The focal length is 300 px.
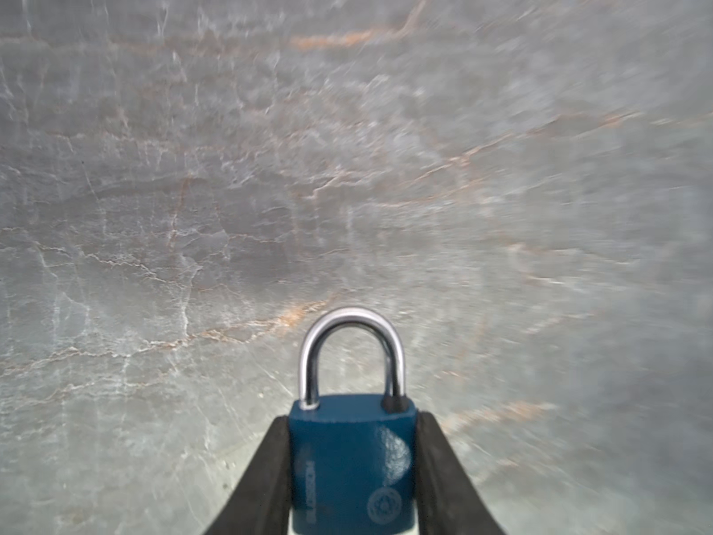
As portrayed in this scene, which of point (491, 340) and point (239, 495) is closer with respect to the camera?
point (239, 495)

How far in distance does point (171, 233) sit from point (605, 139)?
1.016 feet

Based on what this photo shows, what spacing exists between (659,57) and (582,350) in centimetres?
22.3

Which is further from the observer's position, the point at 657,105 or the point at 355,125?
the point at 657,105

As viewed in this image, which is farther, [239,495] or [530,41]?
[530,41]

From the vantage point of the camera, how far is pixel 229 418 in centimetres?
17.8

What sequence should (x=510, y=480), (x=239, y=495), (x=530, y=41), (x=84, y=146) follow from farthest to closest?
(x=530, y=41), (x=510, y=480), (x=84, y=146), (x=239, y=495)

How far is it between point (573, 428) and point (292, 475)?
0.217 metres

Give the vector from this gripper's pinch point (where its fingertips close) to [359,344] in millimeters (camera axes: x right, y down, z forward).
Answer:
(6, -4, 98)

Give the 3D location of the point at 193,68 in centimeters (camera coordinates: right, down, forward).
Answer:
(-10.4, -11.8, 18.6)

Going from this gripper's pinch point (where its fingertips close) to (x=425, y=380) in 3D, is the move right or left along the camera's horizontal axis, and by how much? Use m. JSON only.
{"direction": "right", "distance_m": 0.048}

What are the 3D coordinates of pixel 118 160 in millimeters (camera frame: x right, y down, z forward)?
(-144, -61, 176)

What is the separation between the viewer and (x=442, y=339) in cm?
20.1

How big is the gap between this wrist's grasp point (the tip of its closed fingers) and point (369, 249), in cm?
11.9

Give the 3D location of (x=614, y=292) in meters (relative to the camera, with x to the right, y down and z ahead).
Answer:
(0.185, 0.017, 0.223)

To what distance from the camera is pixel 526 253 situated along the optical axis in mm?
214

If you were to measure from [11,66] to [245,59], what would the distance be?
0.443ft

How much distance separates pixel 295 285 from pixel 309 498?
120 mm

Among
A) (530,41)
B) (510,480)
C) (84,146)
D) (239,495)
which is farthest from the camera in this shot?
(530,41)

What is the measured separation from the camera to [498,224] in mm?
212

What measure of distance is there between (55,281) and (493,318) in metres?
0.270

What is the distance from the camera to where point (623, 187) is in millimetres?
229

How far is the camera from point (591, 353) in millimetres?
217

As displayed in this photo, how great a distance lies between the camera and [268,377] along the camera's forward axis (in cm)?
18.3

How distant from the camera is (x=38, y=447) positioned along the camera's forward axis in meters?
0.162

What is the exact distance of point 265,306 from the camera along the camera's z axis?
184 millimetres

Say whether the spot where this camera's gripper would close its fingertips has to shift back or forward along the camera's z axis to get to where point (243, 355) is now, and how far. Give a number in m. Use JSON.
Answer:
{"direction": "forward", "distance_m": 0.086}
